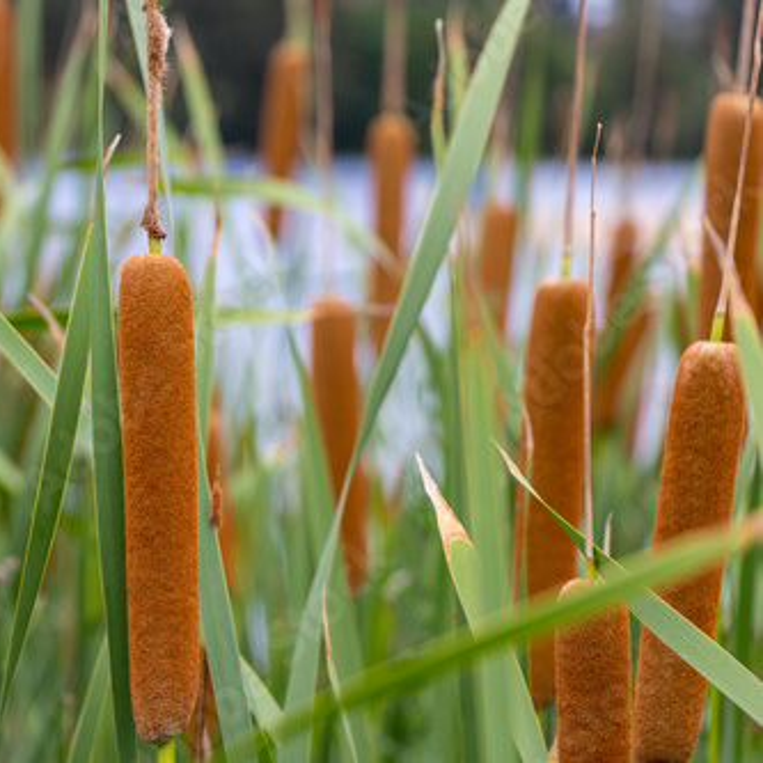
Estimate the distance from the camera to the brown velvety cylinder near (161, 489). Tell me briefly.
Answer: Depth: 64.9 cm.
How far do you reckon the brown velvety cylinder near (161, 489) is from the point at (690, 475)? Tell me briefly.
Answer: approx 19.2 cm
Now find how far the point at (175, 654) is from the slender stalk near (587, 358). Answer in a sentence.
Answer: That's roughly 17.8 cm.
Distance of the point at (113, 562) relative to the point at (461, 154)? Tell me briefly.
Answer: Roughly 21.7 cm.
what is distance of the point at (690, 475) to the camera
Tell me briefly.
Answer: 67.6 cm, roughly.
